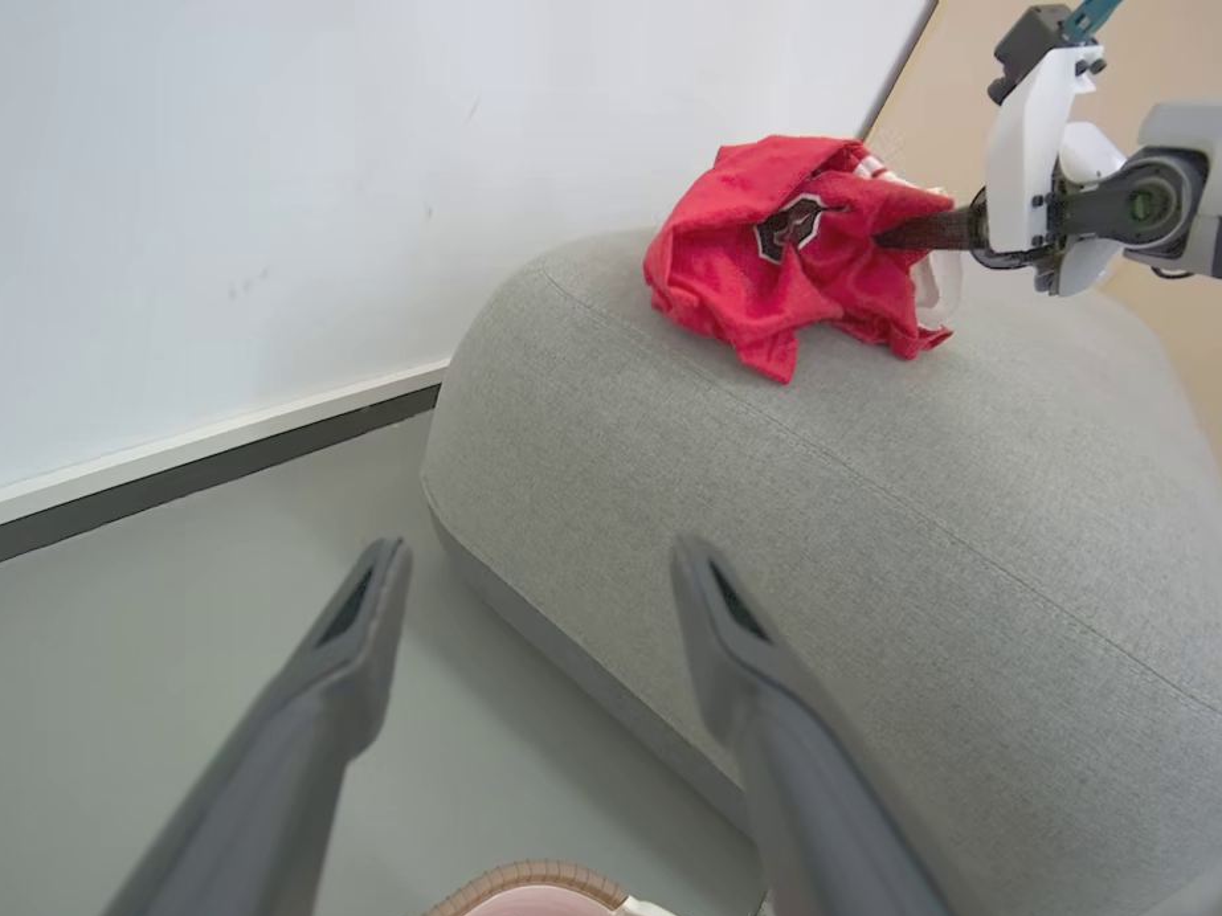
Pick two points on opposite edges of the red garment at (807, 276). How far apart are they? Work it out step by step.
Real size ≈ 14.9 cm
Edge pixels: (754, 367), (875, 160)
Apparent size = √((875 − 754)² + (367 − 160)²) = 240 px
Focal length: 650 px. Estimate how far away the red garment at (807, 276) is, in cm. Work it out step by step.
Distance from the camera = focal length × real size / apparent size = 650 × 14.9 / 240 = 40.4 cm
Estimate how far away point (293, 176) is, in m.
0.515
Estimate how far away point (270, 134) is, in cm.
48.2
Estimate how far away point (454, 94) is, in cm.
58.4
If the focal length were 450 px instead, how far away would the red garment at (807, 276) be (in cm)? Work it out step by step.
Distance from the camera = focal length × real size / apparent size = 450 × 14.9 / 240 = 27.9 cm
